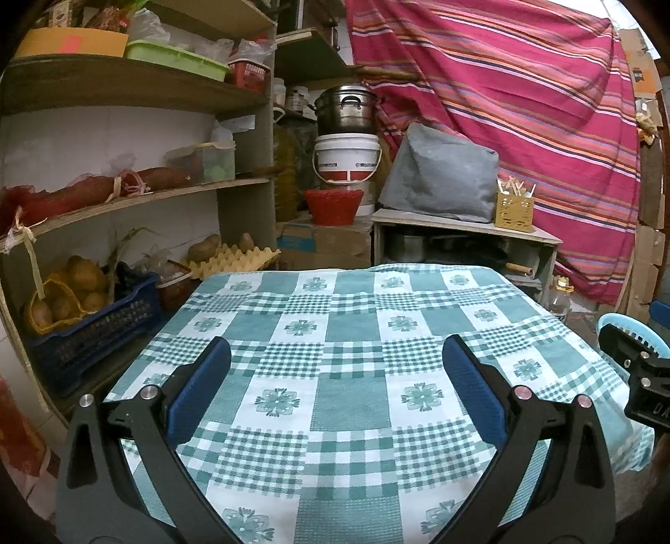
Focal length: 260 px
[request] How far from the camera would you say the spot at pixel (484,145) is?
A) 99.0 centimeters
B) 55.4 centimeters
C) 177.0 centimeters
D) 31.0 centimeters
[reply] A
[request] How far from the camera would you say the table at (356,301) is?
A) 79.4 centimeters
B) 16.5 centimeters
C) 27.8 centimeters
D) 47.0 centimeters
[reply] D
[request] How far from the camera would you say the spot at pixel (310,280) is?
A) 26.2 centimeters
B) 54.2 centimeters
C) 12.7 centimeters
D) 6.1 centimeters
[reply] B
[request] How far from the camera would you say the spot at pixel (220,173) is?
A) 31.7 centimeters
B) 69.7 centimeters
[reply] B
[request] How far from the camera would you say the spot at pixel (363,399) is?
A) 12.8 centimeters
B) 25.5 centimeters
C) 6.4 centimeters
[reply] B
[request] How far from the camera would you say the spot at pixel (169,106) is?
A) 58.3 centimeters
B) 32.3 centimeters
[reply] A
